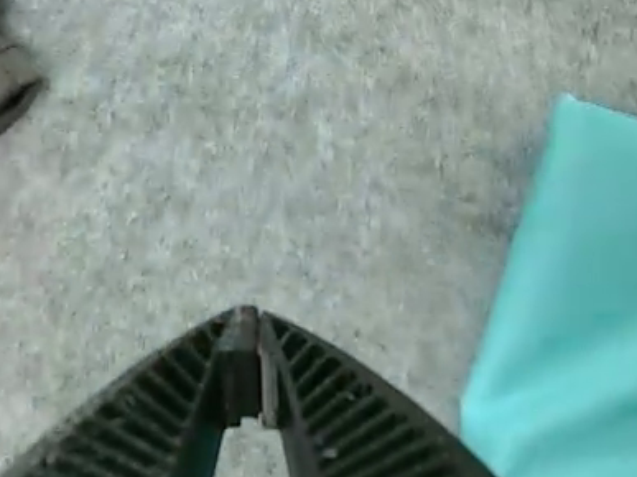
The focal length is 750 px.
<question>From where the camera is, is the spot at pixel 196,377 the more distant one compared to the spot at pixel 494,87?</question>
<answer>No.</answer>
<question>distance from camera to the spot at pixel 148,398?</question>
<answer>Close to 10.2 cm.</answer>
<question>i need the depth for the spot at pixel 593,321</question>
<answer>Roughly 21.9 cm from the viewpoint.</answer>
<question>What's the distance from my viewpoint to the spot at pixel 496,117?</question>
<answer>It's about 22.3 cm away.</answer>
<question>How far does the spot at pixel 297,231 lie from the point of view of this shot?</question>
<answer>21.9 cm or so.</answer>
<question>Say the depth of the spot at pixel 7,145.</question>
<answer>About 20.8 cm from the camera.</answer>
